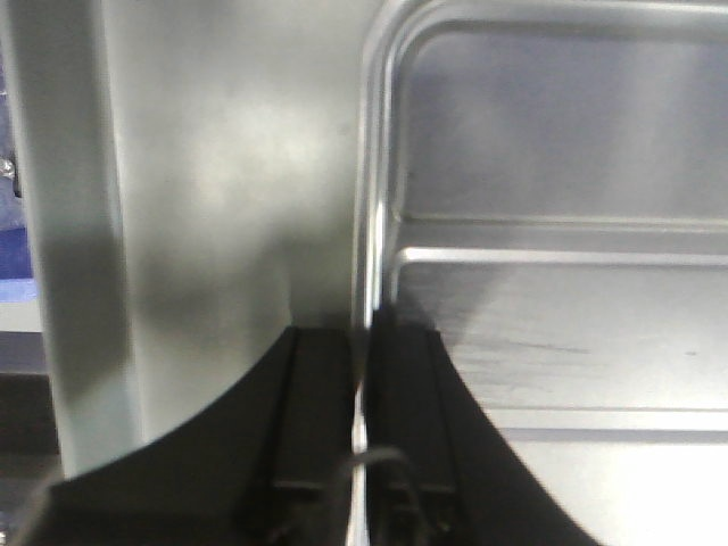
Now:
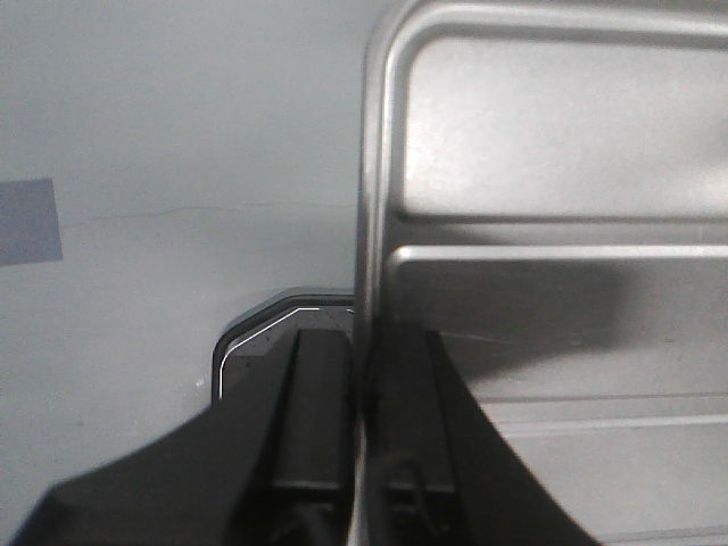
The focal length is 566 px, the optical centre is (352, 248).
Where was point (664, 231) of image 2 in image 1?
[684, 231]
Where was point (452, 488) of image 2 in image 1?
on the gripper
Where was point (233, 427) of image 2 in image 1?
on the gripper
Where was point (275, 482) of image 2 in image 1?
on the gripper
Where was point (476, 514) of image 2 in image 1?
on the gripper
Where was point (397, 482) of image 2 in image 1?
on the gripper
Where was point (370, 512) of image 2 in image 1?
on the gripper
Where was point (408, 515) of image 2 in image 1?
on the gripper
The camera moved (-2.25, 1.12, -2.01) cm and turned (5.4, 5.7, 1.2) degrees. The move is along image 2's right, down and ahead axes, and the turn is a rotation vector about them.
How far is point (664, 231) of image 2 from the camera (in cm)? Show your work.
Match in image 1: (684, 231)
Lens distortion: small
Without the rotation = (684, 231) rotated by (-5.4, -5.7, -1.2) degrees = (613, 278)
Parallax in x = 613 − 664 = -51 px
Pixels from centre = 613 − 352 = 261 px
Depth = (focal length × move right − pixels from centre × move ahead) ÷ parallax = (566 × (-2.25) − 261 × (-2.01)) ÷ (-51) = (-1273.5 − (-524.61)) ÷ (-51) = -748.89 ÷ (-51) = 14.7 cm
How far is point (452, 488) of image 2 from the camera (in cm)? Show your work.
Match in image 1: it moves with the camera, so can't triangulate
Estimated depth ≈ 6.7 cm
